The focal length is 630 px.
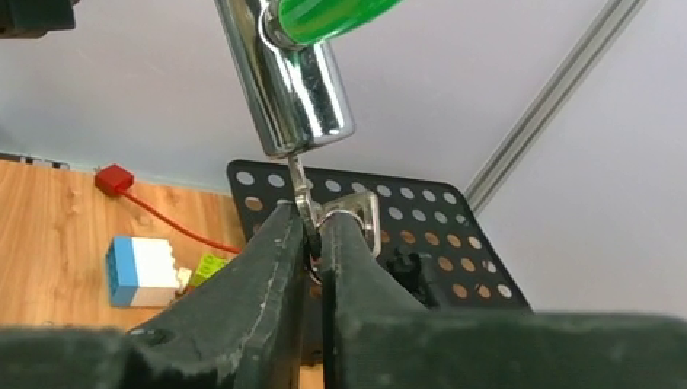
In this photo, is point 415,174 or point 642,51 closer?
point 642,51

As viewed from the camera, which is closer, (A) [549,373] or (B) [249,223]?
(A) [549,373]

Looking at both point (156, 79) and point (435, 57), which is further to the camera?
point (435, 57)

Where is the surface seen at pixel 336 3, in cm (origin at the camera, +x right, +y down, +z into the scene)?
(-0.1, -2.9, 9.4)

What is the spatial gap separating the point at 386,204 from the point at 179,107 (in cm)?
30.8

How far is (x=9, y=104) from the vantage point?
71.6 centimetres

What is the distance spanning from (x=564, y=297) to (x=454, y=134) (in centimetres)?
28.2

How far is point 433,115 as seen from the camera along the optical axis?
91.7cm

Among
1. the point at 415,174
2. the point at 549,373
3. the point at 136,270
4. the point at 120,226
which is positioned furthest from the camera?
the point at 415,174

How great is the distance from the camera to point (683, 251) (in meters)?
0.757

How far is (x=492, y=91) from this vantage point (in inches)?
36.12

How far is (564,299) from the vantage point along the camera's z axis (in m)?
0.891

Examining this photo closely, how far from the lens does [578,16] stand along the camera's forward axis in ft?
2.842

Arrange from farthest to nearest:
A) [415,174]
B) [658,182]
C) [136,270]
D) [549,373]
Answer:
[415,174], [658,182], [136,270], [549,373]

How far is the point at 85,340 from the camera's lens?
0.035 metres

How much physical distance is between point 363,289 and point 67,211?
2.160ft

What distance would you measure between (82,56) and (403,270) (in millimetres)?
446

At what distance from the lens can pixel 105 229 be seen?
26.95 inches

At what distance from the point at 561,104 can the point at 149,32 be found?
0.603 metres

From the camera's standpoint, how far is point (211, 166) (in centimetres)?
86.1

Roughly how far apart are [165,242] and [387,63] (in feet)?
1.221

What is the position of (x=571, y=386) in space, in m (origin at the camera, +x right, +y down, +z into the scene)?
(0.012, 0.010, 0.033)

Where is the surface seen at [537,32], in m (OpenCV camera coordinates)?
(0.275, -0.229, 0.868)
